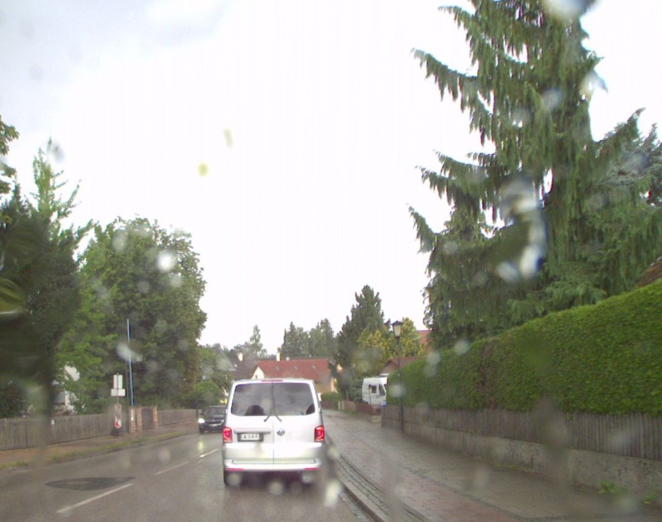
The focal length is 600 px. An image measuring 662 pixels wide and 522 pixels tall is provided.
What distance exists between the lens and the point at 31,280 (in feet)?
54.1

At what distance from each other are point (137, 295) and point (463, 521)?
32.0m

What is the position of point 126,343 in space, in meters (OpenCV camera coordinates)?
(-12.35, 4.66, 34.16)

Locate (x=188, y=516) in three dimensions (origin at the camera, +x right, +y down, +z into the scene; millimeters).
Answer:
(-1867, 3294, 7233)

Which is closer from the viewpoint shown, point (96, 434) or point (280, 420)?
point (280, 420)

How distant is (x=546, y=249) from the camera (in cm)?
1380

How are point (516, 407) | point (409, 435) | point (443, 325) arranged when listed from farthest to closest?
point (443, 325), point (409, 435), point (516, 407)

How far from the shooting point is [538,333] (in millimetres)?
10766

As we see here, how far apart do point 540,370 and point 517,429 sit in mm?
1622

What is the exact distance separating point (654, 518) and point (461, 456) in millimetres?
6905

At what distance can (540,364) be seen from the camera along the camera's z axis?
34.4 ft

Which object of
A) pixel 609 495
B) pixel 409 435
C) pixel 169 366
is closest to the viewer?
pixel 609 495

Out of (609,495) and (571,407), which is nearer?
(609,495)

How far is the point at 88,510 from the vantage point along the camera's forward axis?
7415 mm

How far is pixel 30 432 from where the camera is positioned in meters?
17.6

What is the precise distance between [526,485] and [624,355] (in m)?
2.24

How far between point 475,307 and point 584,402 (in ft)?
22.5

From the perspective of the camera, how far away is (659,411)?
25.1 feet

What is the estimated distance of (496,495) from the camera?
8292 millimetres

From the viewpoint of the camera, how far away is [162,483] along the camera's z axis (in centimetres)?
1023

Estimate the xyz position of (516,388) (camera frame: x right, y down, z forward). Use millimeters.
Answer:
(3271, 2344, 11449)

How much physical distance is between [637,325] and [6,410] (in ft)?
54.7
